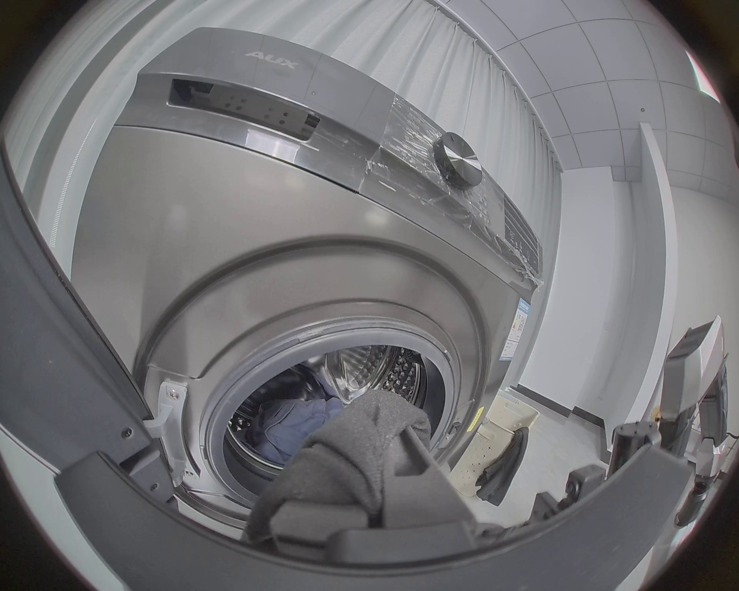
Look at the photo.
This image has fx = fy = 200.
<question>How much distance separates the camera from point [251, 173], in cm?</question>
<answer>It's about 10.5 centimeters away.</answer>
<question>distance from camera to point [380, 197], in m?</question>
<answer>Somewhere near 0.144 meters.</answer>
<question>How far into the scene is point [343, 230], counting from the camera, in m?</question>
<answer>It's about 0.139 meters away.</answer>
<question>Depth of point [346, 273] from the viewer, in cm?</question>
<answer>16.0 centimeters from the camera.</answer>
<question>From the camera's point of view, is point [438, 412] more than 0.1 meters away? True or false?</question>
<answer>True</answer>
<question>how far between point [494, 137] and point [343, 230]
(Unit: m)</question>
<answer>Around 1.539 meters, point to point.</answer>
